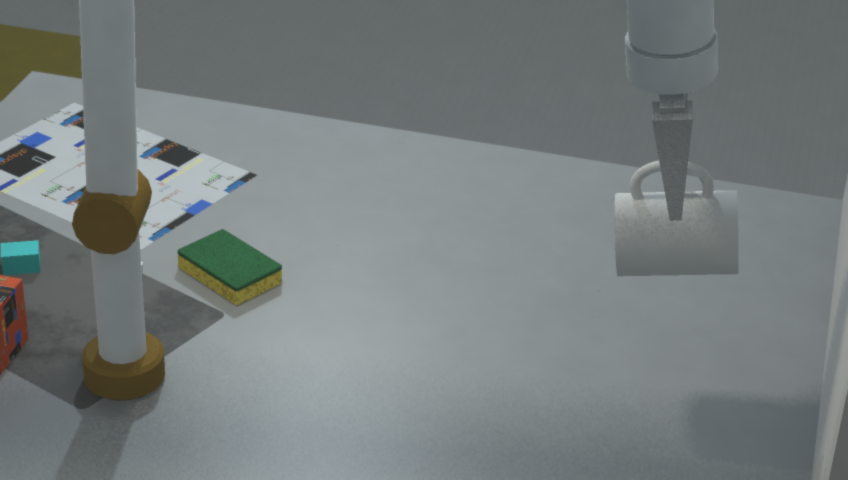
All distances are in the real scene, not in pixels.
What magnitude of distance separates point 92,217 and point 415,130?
8.375 feet

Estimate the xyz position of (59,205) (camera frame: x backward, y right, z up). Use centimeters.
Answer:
(-198.9, -41.8, 4.0)

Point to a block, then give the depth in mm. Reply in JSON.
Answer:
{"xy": [20, 257], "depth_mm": 1857}

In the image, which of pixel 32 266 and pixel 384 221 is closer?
pixel 32 266

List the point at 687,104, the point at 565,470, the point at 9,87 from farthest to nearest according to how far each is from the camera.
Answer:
the point at 9,87, the point at 565,470, the point at 687,104

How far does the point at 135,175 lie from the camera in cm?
158.7

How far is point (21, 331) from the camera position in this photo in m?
1.749

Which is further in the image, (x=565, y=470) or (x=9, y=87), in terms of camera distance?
(x=9, y=87)

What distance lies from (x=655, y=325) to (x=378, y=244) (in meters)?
0.328

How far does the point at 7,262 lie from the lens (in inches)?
73.10

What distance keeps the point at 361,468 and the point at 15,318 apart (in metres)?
0.391

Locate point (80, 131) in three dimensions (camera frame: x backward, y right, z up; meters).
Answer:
(-2.136, -0.423, 0.134)

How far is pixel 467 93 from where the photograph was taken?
14.025ft

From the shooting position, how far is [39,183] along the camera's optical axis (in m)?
2.028

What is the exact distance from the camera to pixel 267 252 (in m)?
1.922

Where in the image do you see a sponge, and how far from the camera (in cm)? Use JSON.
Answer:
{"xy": [229, 266], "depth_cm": 185.2}

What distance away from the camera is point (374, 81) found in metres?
4.311

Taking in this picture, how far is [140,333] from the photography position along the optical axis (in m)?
1.676

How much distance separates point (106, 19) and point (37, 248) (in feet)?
1.495
